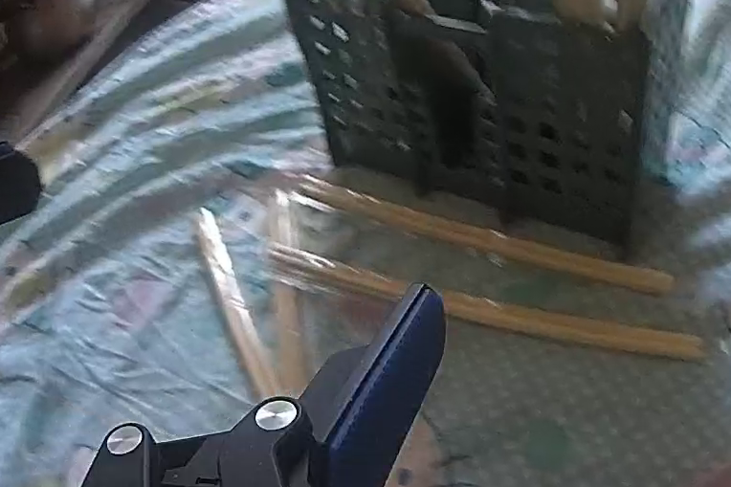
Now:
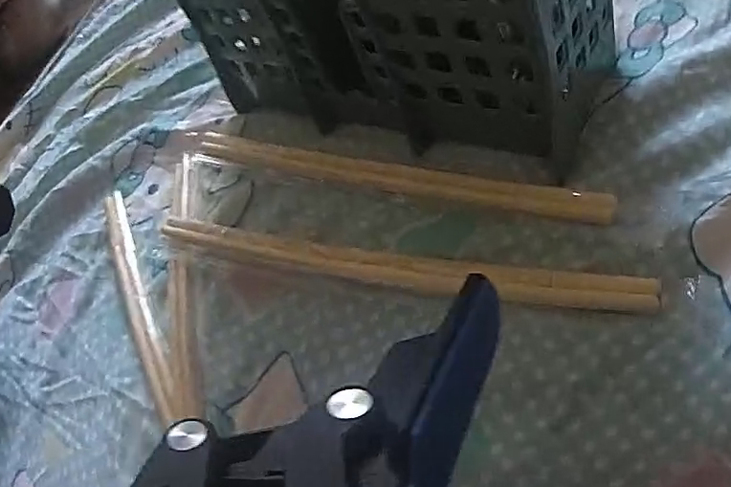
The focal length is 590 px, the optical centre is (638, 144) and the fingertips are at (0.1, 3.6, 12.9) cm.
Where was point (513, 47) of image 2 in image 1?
[614, 159]
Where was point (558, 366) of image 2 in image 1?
[626, 393]
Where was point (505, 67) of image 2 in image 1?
[603, 173]
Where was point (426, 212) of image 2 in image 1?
[519, 272]
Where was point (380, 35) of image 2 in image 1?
[504, 131]
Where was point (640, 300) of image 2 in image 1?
[687, 351]
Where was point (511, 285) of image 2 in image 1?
[592, 334]
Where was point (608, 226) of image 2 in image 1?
[664, 296]
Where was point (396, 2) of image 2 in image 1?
[528, 110]
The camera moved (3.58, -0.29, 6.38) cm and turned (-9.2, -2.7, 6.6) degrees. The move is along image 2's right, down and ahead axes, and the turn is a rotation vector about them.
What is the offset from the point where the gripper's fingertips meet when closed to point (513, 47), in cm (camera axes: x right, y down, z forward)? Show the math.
Same point in image 1: (614, 159)
Lens distortion: small
Corrected for the turn = (614, 159) rotated by (9.2, 2.7, -6.6) degrees = (638, 65)
Shift in x = 638 - 513 = 125 px
Pixels from centre = 638 - 638 = 0 px
Depth = (focal length * move right - pixels from centre * move ahead) / shift = (590 * 3.58 - 0 * 6.38) / 125 = (2112.2 - 0) / 125 = 2112.2 / 125 = 16.9 cm
Right of the camera: about -3.7 cm
Down from the camera: about -2.9 cm
From the fingertips = (right, down, depth) - fingertips = (-3.7, -2.9, 16.9) - (0.1, 3.6, 12.9) = (-3.8, -6.5, 4.0) cm
Is that point where the fingertips would close? no
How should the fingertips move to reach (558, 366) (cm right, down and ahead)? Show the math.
Same point in image 1: (626, 393)
Lens distortion: noticeable, but triangulation still works here
Corrected for the turn = (626, 393) rotated by (9.2, 2.7, -6.6) degrees = (676, 286)
Shift in x = 676 - 558 = 118 px
Pixels from centre = 676 - 638 = 38 px
Depth = (focal length * move right - pixels from centre * move ahead) / shift = (590 * 3.58 - 38 * 6.38) / 118 = (2112.2 - 242.44) / 118 = 1869.76 / 118 = 15.8 cm
Right of the camera: about -2.3 cm
Down from the camera: about 6.3 cm
From the fingertips = (right, down, depth) - fingertips = (-2.3, 6.3, 15.8) - (0.1, 3.6, 12.9) = (-2.4, 2.7, 2.9) cm
Is that point where the fingertips would close? no
